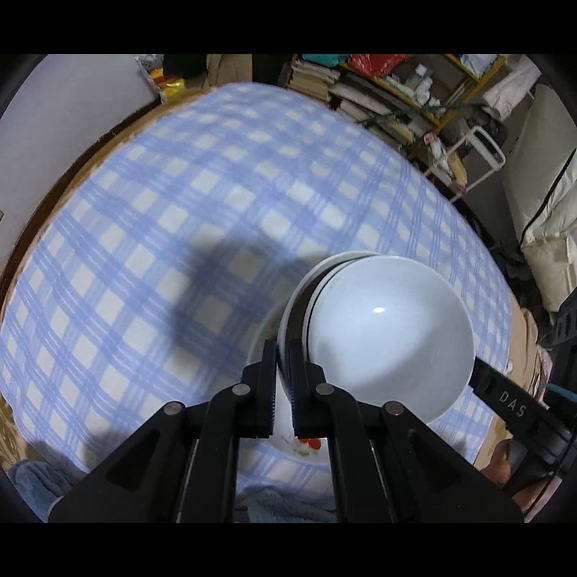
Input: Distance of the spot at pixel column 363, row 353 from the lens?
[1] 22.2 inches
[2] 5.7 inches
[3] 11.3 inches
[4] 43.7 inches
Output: 2
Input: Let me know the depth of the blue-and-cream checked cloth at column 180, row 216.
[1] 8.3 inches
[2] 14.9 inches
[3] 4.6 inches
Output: 1
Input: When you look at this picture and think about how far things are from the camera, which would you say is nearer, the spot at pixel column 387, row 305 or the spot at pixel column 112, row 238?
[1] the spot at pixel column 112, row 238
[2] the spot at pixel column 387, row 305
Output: 2
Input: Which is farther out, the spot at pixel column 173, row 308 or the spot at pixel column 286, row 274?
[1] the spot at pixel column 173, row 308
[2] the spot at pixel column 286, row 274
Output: 2
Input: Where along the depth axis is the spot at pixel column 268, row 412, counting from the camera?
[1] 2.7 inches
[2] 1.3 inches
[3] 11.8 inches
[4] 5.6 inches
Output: 1
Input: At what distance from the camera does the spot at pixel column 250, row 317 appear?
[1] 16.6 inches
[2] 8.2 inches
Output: 2
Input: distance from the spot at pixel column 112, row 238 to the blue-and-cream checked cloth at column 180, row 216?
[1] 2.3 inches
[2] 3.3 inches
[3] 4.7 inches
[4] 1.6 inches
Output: 2
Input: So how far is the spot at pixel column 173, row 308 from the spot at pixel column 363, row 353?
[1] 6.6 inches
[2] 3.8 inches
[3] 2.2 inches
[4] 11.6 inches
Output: 1
